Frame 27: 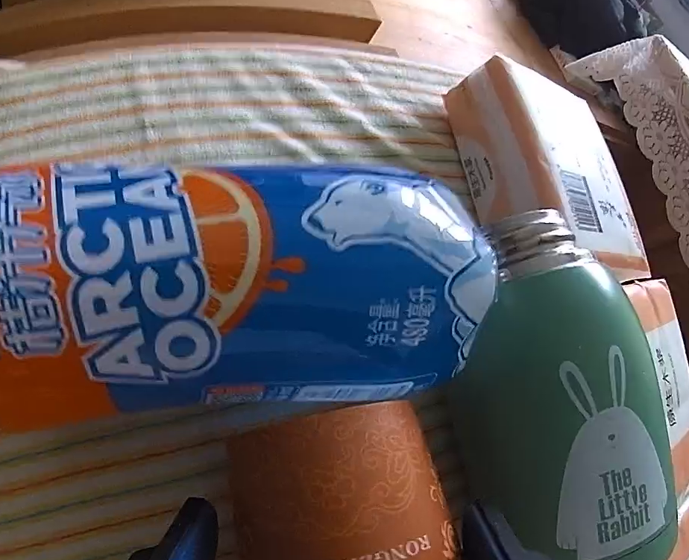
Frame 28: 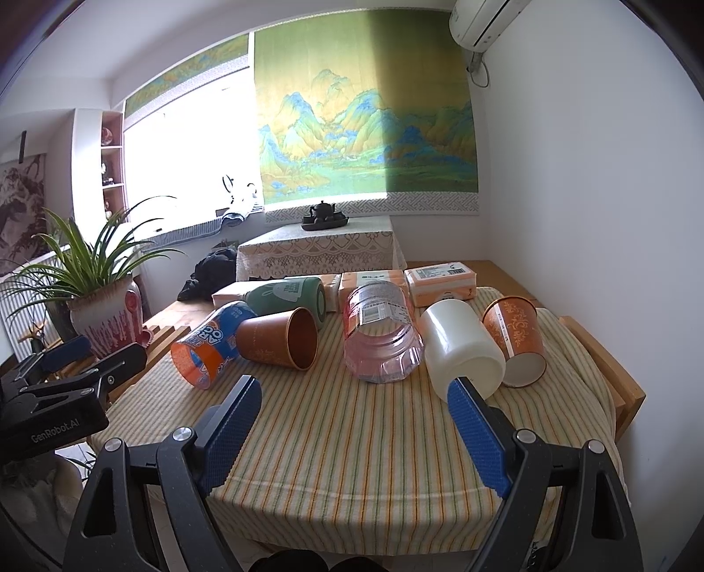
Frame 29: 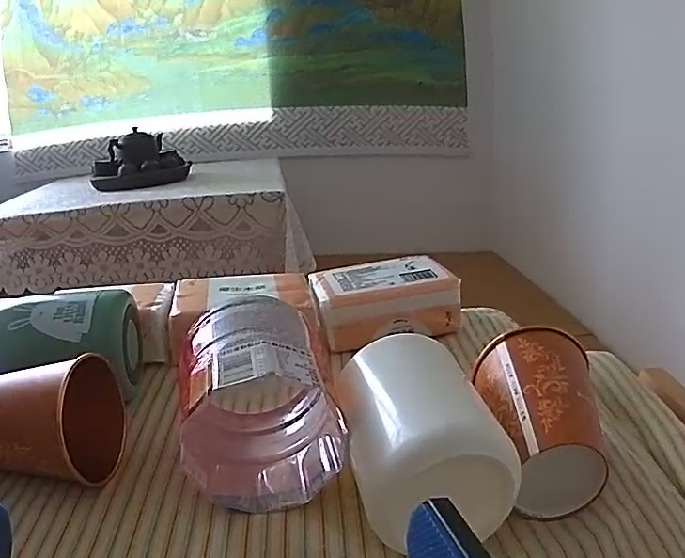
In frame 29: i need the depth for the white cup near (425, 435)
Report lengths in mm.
226 mm.
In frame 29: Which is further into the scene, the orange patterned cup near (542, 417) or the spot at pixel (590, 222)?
The spot at pixel (590, 222).
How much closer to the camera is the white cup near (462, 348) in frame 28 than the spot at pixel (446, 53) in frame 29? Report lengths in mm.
1547 mm.
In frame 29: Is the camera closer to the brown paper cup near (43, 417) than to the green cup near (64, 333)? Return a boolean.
True
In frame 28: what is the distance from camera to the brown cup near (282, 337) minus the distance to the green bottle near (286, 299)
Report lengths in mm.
-85 mm.
